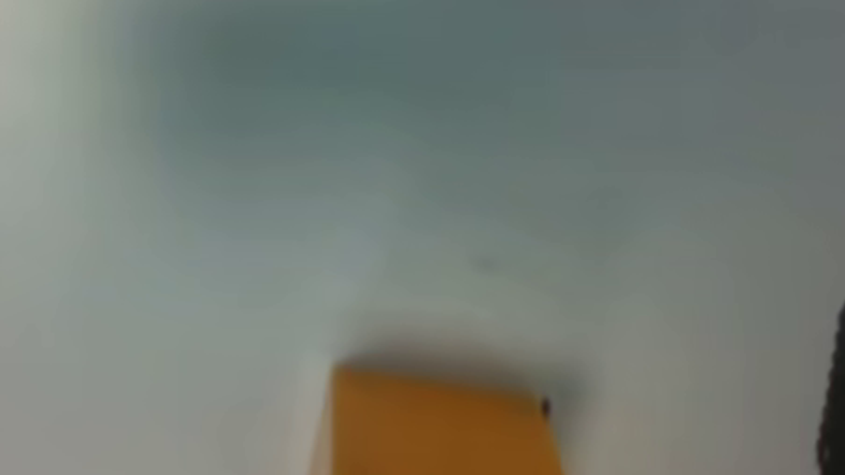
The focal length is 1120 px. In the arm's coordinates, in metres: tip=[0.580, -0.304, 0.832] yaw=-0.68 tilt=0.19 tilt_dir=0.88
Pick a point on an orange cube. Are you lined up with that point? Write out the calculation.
Orange cube: pixel (443, 464)
Where the gripper would land: (342, 181)
Gap right in the picture ≈ 0.016 m
Gap up in the picture ≈ -0.046 m
Picture right, in the arm's axes = (cos(yaw), sin(yaw)) = (cos(-0.68), sin(-0.68)) = (0.778, -0.629)
Picture up, in the arm's axes = (-sin(yaw), cos(yaw)) = (0.629, 0.778)
Move = gap right * picture right + gap up * picture up = 0.016 * (0.778, -0.629) + (-0.046) * (0.629, 0.778) = (-0.016, -0.046) m
Target = tip + move = (0.580, -0.304) + (-0.016, -0.046) = (0.564, -0.350) m
Distance to move = sqrt((-0.016)^2 + (-0.046)^2) = 0.049 m
Lined up (within 0.02 m)? 0.049 >= 0.02, so no
